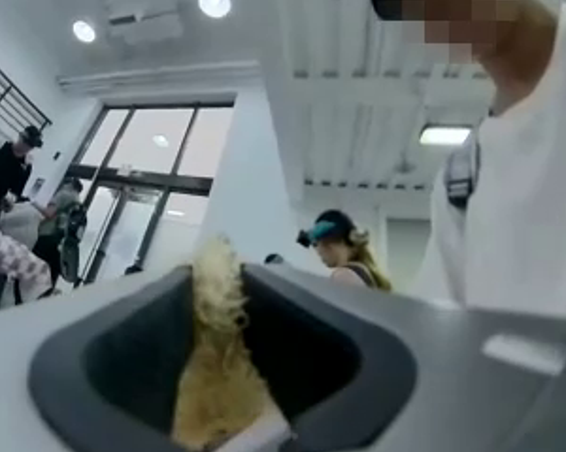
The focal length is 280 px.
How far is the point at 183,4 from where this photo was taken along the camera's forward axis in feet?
12.699

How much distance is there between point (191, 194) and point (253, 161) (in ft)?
4.084

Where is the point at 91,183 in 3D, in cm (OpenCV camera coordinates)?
(-368.4, -62.7, 474.6)

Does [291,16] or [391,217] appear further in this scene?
[391,217]

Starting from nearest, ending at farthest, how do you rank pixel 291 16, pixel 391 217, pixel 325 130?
pixel 291 16, pixel 325 130, pixel 391 217

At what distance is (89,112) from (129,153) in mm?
1549

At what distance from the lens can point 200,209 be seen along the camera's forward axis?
14.967 feet

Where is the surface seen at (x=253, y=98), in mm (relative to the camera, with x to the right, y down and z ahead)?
(-459, -2251, 4756)

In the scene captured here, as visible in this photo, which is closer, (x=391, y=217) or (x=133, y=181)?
(x=391, y=217)

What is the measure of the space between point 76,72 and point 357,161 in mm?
6726

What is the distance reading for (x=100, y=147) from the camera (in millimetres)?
5036

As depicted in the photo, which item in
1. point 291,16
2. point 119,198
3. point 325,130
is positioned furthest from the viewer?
point 119,198

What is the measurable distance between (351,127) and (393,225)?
60.40 inches

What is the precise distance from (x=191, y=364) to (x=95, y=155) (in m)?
6.325

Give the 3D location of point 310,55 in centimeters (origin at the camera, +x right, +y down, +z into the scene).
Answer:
(28.3, -134.8, 206.8)

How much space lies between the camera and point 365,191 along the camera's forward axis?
3943mm

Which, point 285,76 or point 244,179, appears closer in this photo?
point 285,76

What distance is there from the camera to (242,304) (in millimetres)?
117

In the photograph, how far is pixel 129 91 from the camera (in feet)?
16.548

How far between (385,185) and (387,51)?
2.089 m

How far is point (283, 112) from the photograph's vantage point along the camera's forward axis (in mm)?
2431

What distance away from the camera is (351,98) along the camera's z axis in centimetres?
237.8

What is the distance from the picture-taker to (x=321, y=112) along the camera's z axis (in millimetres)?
2662
